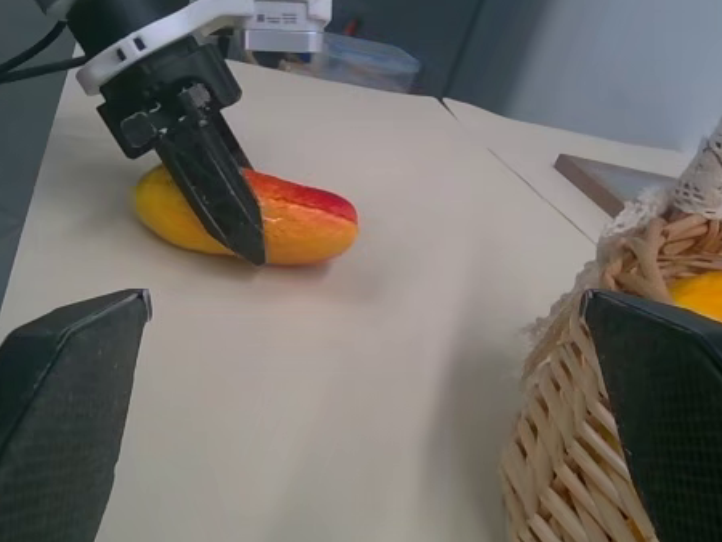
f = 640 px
**Question:** From where this photo was taken, how far away is point x=143, y=111, in cm?
**Answer:** 26.7

**Question:** what is distance of point x=719, y=470 to the camera
Answer in cm.
**Answer:** 7.0

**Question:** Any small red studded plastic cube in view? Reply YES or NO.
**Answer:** NO

**Question:** Distance of the fruit located at x=296, y=217 from the lens, in cm? If it isn't there, say 'skip'.
**Answer:** 29.8

